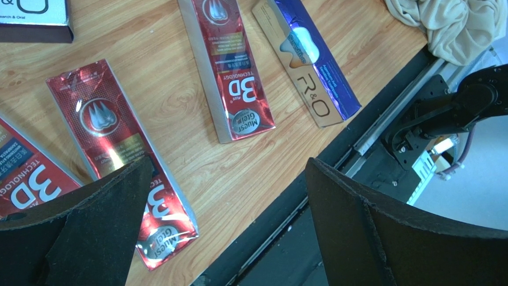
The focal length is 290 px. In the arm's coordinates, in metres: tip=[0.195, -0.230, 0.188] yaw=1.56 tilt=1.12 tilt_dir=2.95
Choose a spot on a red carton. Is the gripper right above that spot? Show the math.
Red carton: pixel (240, 109)
Where the gripper would land: (175, 177)
Offset right in the image ≈ 0.066 m
Offset up in the image ≈ 0.075 m
Image right, in the arm's axes = (cos(yaw), sin(yaw)) = (cos(1.56), sin(1.56)) = (0.011, 1.000)
Image up, in the arm's axes = (-sin(yaw), cos(yaw)) = (-1.000, 0.011)
Move = offset right * image right + offset up * image up = 0.066 * (0.011, 1.000) + 0.075 * (-1.000, 0.011) = (-0.074, 0.067) m
Target = tip + move = (0.195, -0.230) + (-0.074, 0.067) = (0.121, -0.163) m
Distance to move = sqrt((-0.074)^2 + 0.067^2) = 0.100 m
Lined up (within 0.02 m)? 0.100 >= 0.02, so no
